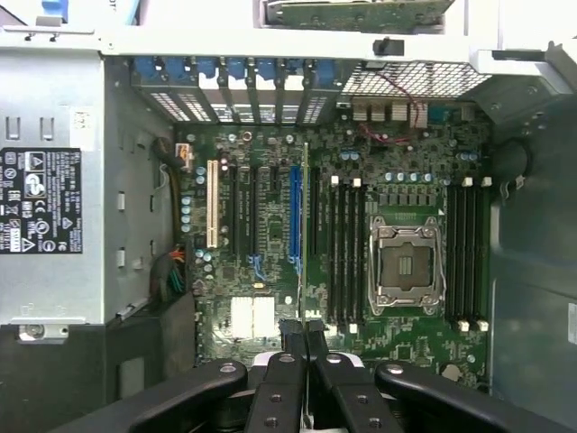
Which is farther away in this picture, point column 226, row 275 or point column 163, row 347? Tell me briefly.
Point column 226, row 275, by depth.
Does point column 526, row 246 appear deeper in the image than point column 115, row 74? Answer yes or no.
Yes
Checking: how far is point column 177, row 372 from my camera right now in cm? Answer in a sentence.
Point column 177, row 372 sits about 28.3 centimetres away.
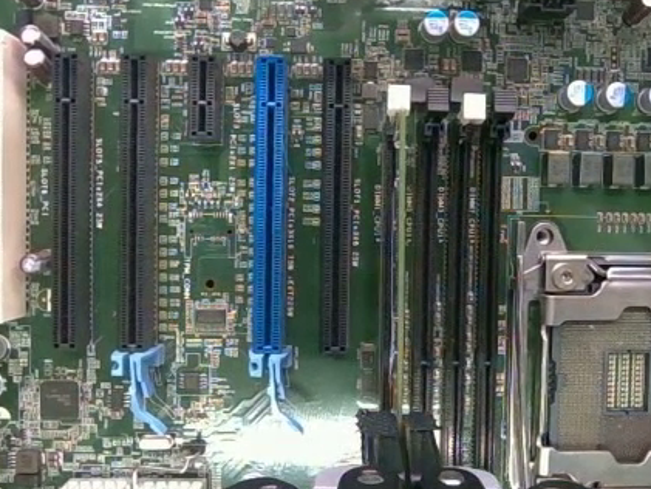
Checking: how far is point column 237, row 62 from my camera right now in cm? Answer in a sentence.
Point column 237, row 62 sits about 19.4 centimetres away.
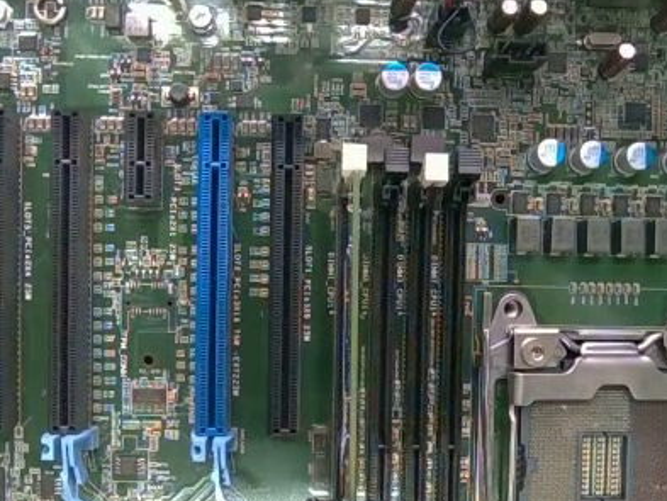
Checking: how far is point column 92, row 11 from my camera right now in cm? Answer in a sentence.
Point column 92, row 11 sits about 19.8 centimetres away.
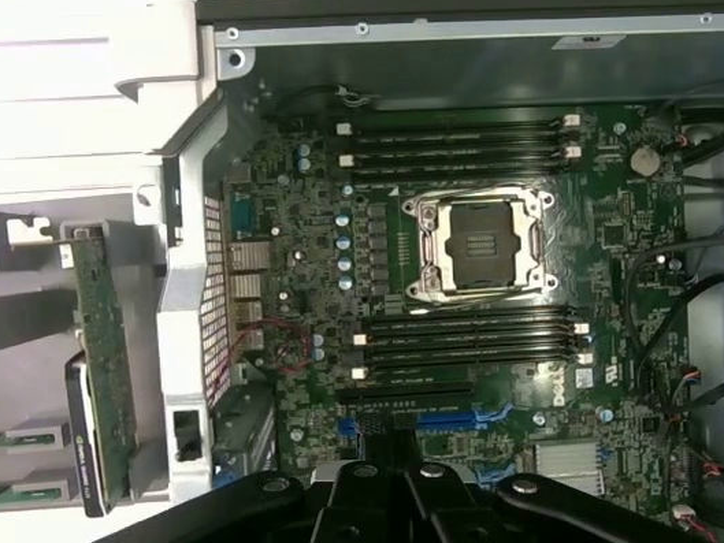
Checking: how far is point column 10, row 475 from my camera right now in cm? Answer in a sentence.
Point column 10, row 475 sits about 36.9 centimetres away.
